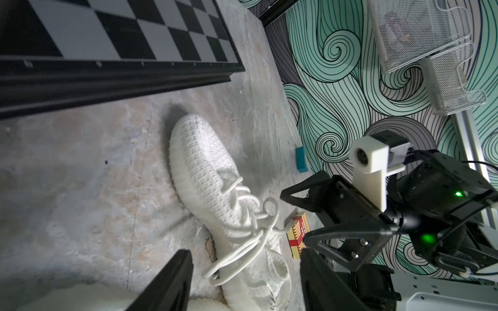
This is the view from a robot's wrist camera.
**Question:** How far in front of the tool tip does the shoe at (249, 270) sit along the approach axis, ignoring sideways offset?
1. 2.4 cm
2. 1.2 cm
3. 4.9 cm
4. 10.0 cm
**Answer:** 3.

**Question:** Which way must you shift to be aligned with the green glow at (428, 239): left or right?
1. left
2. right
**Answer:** 2.

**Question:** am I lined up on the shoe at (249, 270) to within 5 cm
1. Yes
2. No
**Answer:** 2.

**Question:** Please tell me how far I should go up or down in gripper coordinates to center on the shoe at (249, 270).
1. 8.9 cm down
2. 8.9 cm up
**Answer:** 1.

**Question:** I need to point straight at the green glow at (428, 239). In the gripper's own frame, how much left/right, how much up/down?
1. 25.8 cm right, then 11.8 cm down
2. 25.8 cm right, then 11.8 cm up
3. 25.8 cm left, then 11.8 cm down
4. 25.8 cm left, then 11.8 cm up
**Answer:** 1.

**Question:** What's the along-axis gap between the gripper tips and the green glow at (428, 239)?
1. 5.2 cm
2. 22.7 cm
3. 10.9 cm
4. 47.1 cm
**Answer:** 3.

